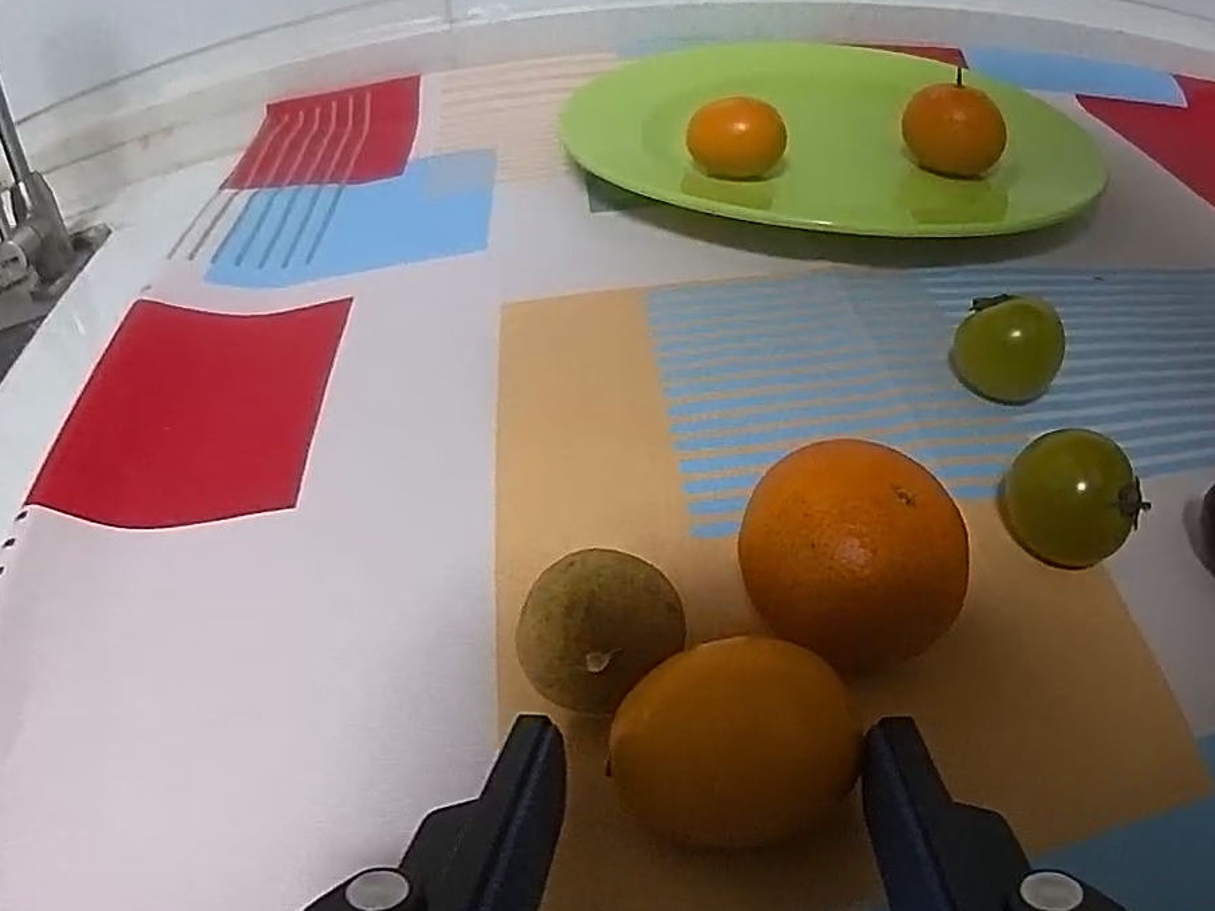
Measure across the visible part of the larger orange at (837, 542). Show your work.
Real size ≈ 4.0 cm
Endpoints: (752, 497), (960, 608)
Size in pixels = √((960 - 752)² + (608 - 497)²) = 236 px
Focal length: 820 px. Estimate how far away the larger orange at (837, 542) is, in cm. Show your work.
Depth = focal length · real size / size in pixels = 820 · 4.0 / 236 = 13.9 cm
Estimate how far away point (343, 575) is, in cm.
16.3
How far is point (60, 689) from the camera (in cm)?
13.5
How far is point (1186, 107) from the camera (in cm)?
39.5
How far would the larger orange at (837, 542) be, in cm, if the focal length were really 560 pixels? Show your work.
Depth = focal length · real size / size in pixels = 560 · 4.0 / 236 = 9.5 cm
